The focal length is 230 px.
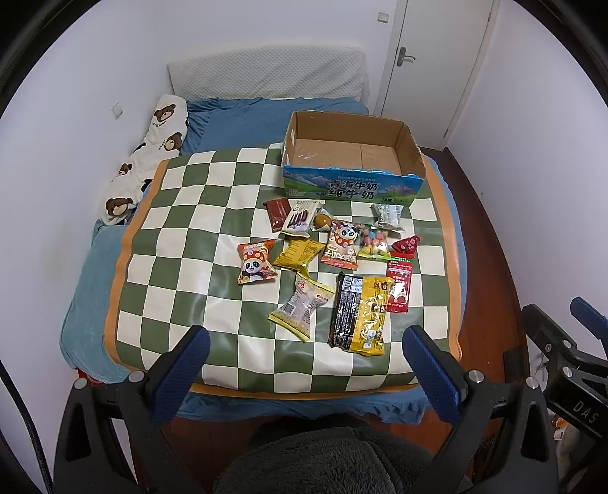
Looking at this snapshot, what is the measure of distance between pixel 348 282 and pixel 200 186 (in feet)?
1.385

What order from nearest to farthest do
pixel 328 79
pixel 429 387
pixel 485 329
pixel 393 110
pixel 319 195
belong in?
pixel 429 387, pixel 319 195, pixel 485 329, pixel 328 79, pixel 393 110

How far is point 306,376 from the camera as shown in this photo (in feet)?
1.263

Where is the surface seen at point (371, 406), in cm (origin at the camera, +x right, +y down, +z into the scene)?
(19.1, 43.2, 54.7)

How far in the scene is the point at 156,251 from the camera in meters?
0.443

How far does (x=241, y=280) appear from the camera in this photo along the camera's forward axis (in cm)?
42.8

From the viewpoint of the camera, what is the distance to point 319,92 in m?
1.445

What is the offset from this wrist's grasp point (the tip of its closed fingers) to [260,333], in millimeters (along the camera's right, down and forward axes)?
(-80, 106, 271)

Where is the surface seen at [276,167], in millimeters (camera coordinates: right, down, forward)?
(-71, -218, 542)

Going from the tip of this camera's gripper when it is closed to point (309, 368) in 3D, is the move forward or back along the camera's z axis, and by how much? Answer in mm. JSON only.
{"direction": "forward", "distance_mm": 251}

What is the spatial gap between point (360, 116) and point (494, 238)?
1.704m

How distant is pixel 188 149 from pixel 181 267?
3.346ft

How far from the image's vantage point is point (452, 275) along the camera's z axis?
0.438 m

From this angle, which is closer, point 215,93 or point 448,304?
point 448,304

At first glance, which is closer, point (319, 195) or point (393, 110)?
point (319, 195)

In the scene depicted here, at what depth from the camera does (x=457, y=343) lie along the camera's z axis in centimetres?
40.0

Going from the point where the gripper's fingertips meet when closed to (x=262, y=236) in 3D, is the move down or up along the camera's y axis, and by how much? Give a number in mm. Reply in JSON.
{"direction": "up", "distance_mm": 75}

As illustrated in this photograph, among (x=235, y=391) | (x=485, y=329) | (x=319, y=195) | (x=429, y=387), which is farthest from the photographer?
(x=485, y=329)

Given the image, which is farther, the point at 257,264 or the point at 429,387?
the point at 257,264

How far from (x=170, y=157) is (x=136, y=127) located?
37.8 cm

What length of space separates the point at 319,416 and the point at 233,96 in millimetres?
1959

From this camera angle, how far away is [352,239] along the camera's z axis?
45.6 cm

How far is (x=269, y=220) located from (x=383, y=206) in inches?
9.79

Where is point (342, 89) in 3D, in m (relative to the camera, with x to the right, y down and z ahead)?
(0.283, -1.252, 1.416)

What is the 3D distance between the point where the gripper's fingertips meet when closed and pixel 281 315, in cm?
28.1

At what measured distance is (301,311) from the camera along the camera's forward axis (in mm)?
383

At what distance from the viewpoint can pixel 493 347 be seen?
105.6 cm
